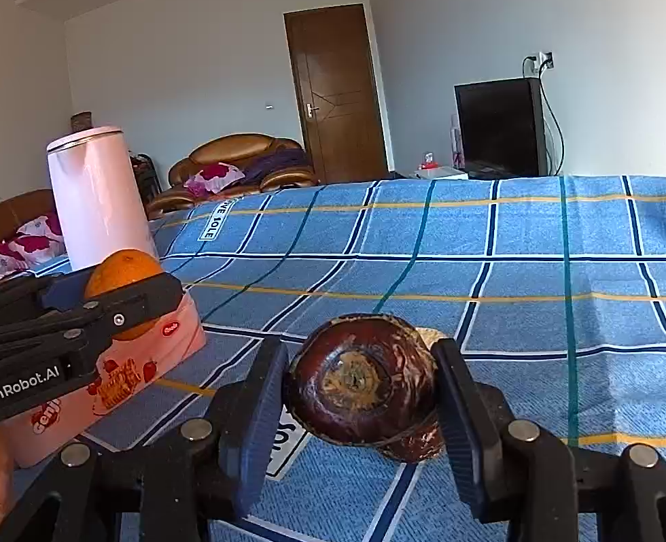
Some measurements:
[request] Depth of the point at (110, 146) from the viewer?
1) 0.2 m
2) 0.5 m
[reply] 2
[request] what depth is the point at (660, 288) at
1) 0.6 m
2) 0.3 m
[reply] 2
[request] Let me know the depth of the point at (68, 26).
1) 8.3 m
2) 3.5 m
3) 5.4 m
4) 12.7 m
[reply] 2
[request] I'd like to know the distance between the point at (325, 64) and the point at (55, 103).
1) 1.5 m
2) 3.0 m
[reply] 2
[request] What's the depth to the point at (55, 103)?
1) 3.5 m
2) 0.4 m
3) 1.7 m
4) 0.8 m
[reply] 1
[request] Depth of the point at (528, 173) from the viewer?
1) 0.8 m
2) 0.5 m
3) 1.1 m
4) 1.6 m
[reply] 4
